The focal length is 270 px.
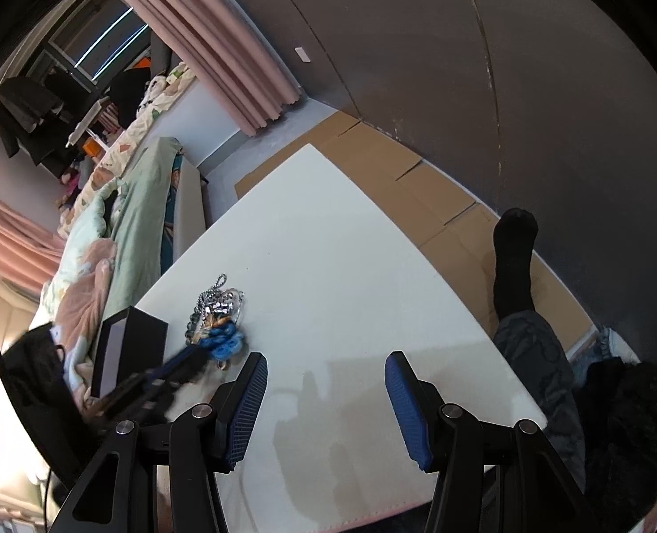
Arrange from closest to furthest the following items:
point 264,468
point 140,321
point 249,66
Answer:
1. point 264,468
2. point 140,321
3. point 249,66

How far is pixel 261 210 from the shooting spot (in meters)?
0.296

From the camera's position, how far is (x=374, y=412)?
0.142m

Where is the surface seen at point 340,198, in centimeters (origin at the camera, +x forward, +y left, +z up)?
(24.2, -1.1, 6.1)

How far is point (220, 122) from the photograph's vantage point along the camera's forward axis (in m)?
1.427

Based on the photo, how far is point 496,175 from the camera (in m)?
0.513

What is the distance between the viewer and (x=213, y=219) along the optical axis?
1.257m

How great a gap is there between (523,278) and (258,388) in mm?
502

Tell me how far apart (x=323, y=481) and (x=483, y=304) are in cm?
53.7

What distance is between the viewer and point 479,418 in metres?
0.112

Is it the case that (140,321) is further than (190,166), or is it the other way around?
(190,166)

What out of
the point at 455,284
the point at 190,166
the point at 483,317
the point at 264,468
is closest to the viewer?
the point at 264,468

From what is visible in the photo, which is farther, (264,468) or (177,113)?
(177,113)

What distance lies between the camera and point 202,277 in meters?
0.296

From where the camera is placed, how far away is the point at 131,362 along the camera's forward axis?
22.3 cm

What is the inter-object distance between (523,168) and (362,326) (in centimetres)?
49.1

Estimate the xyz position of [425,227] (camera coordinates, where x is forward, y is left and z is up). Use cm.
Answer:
(69.8, -25.9, 10.7)

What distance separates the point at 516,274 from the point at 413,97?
515 mm

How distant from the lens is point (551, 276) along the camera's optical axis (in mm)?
467

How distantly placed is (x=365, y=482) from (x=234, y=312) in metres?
0.181

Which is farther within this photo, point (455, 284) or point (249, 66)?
point (249, 66)

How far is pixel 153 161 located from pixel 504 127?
1233mm

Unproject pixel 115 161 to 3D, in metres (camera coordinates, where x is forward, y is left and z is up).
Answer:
(1.215, 1.301, 0.687)
